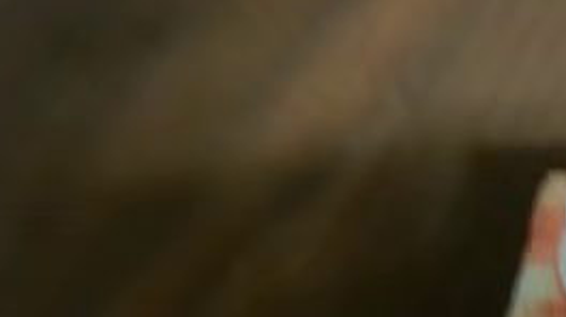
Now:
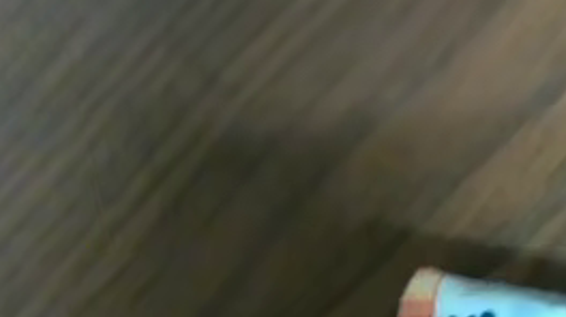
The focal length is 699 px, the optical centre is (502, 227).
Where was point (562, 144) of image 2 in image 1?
[381, 32]
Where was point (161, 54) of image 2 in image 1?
out of view
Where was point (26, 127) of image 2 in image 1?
out of view
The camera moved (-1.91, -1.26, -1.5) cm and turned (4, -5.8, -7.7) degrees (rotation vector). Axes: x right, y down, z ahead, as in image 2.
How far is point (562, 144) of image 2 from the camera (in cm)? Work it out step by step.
In image 1: (381, 32)
Lens distortion: small
Without the rotation = (381, 32) rotated by (-4, 5.8, 7.7) degrees = (477, 76)
Disparity in x = 477 − 562 = -85 px
Pixels from centre = 477 − 502 = -25 px
Depth = (focal length × move right − pixels from centre × move ahead) ÷ disparity = (699 × (-1.91) − (-25) × (-1.5)) ÷ (-85) = (-1335.09 − 37.5) ÷ (-85) = -1372.59 ÷ (-85) = 16.1 cm
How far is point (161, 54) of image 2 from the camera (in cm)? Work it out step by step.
In image 1: out of view, so can't triangulate
Estimated depth ≈ 17.2 cm
